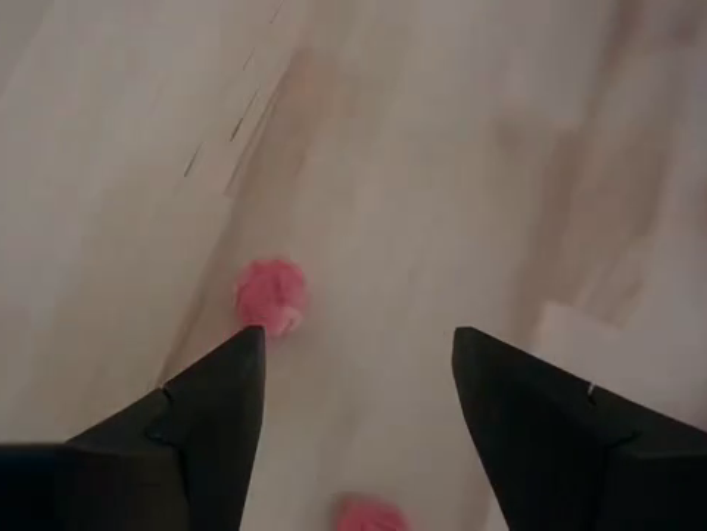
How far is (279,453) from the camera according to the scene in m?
0.176

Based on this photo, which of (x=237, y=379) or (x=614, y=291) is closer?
(x=237, y=379)

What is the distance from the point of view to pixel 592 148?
0.777ft

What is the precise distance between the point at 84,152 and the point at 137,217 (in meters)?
0.031

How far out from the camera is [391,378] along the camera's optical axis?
0.193 m

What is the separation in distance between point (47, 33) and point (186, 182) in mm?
77

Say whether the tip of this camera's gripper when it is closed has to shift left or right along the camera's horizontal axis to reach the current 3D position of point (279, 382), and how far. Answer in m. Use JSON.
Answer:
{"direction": "left", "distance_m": 0.030}

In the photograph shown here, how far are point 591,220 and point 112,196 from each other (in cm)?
20.9

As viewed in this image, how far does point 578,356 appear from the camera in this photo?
0.219 metres

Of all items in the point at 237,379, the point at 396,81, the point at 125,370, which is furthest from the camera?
the point at 396,81

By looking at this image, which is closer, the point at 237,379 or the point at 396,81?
the point at 237,379

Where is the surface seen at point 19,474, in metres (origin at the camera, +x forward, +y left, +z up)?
(0.033, 0.025, -0.015)

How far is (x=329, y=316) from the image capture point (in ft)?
0.620

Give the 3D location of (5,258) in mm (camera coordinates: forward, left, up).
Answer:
(159, 123, 2)

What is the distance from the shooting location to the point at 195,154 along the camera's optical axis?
0.599 ft

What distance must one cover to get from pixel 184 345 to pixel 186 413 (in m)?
0.115

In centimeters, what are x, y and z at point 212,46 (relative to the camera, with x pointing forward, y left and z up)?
(19.0, 5.7, 8.9)

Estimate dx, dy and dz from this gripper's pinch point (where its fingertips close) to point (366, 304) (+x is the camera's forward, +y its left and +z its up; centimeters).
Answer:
(8.4, -0.3, 0.4)

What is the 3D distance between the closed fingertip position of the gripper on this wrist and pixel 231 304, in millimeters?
84

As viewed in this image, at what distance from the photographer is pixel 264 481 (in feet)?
0.569

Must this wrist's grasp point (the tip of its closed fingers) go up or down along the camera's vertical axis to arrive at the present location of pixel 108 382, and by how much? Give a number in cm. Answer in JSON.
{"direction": "down", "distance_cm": 2.2}

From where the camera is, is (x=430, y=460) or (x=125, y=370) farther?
(x=430, y=460)

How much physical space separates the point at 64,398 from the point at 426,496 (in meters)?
0.141

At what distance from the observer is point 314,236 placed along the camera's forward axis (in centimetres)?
19.2

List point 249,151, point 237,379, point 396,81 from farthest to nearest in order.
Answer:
point 396,81 → point 249,151 → point 237,379

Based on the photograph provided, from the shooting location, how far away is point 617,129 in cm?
24.2

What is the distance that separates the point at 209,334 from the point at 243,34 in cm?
12.3
